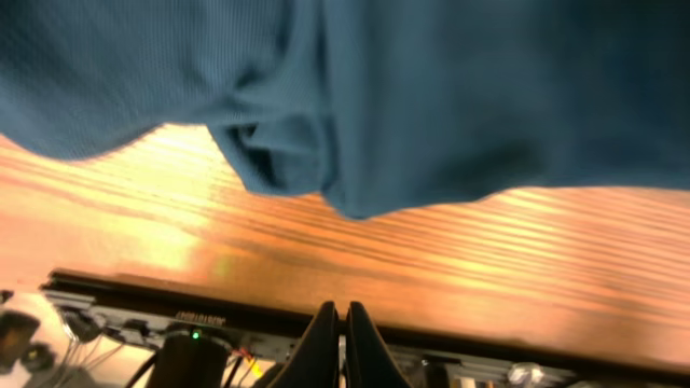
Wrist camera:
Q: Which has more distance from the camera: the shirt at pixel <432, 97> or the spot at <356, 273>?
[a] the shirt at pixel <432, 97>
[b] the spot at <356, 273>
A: b
